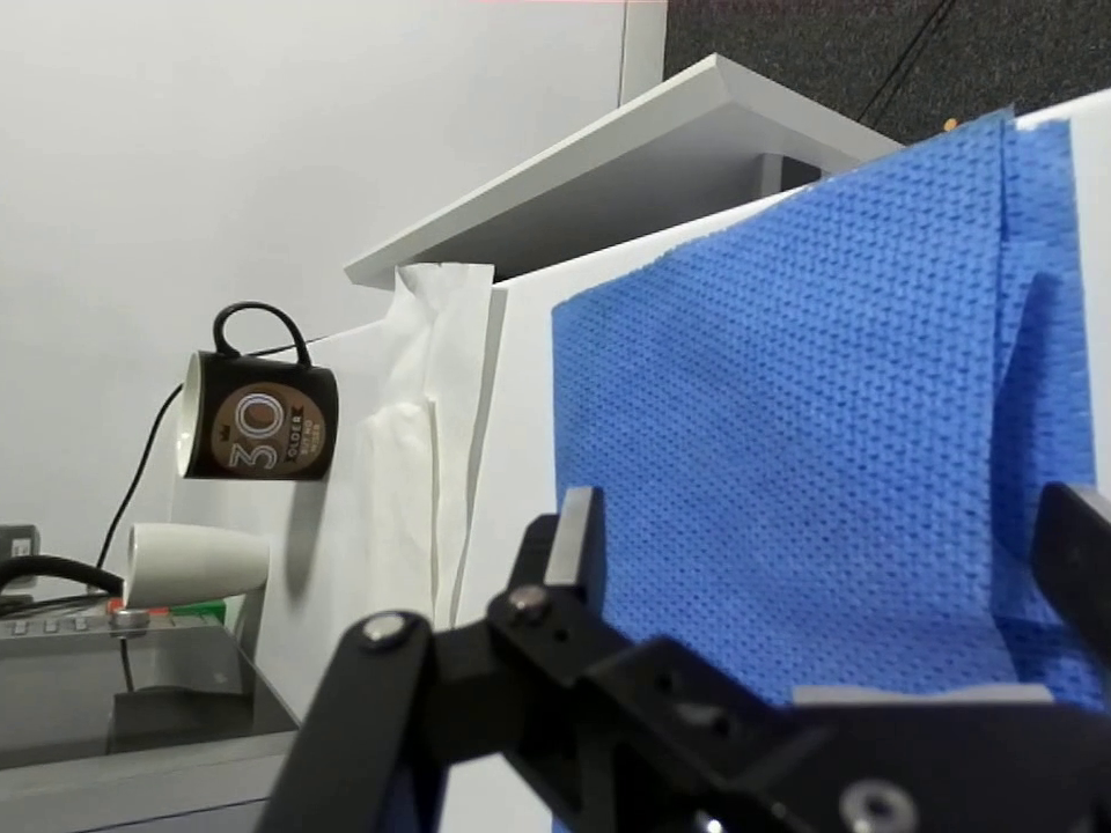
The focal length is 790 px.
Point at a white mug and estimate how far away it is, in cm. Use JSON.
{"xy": [191, 562], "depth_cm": 65.4}
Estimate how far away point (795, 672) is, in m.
0.20
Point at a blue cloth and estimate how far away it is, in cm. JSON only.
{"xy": [824, 374], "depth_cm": 19.3}
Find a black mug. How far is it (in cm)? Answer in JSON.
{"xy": [258, 406], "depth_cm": 53.8}
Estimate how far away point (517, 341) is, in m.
0.36
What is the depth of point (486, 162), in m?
1.62
